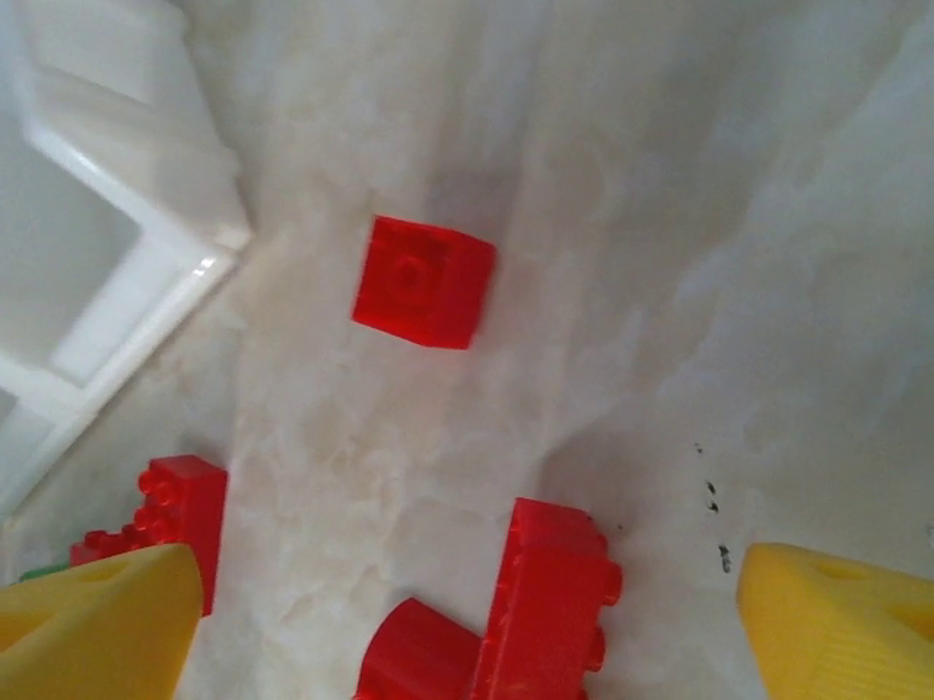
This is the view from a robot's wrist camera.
Let me know the depth of the small red square brick at x=423, y=280. Give it in millimetres. Reply in plain English.
Answer:
The depth is 157 mm.
Give me the width of the small red square brick at x=423, y=280, please. Give it in millimetres. Reply in plain English.
Answer:
The small red square brick at x=423, y=280: about 37 mm.
Could you estimate how far the longer red brick at x=552, y=591 is from the camera in millimetres? Reply in plain English.
Answer:
Depth: 122 mm.
